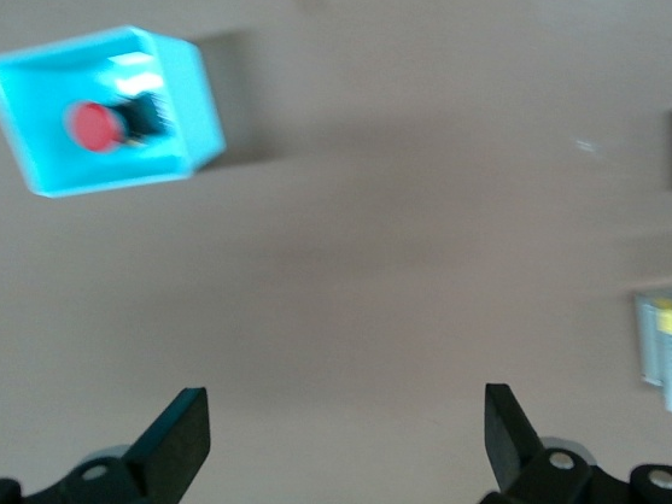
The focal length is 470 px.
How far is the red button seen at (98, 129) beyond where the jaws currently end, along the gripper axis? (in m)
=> 0.197 meters
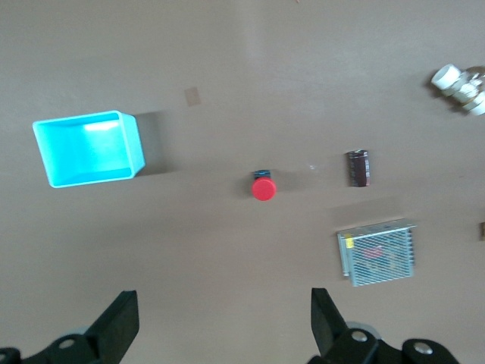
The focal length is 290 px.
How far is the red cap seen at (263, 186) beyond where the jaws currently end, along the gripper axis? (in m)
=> 0.312 meters
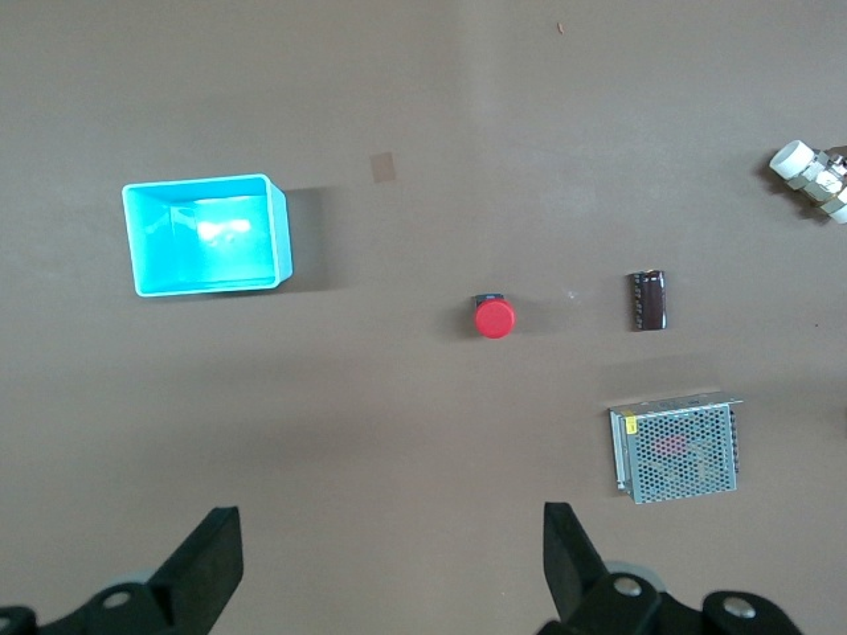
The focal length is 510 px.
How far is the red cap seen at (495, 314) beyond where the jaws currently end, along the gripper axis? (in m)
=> 0.333 meters
